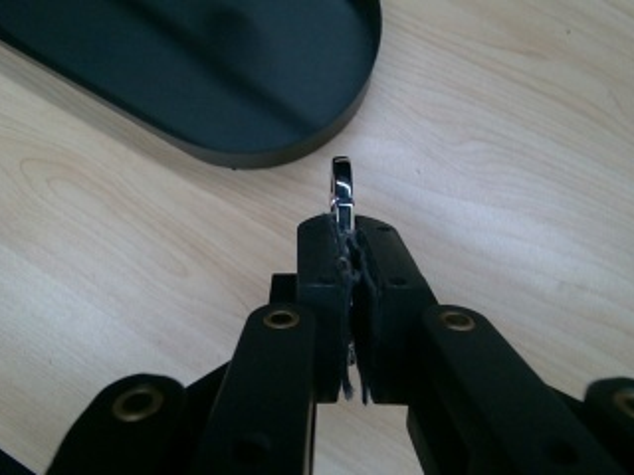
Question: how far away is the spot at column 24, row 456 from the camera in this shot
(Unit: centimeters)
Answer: Approx. 23.1 cm.

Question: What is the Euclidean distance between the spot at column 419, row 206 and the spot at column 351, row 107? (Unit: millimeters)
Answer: Approx. 69 mm.

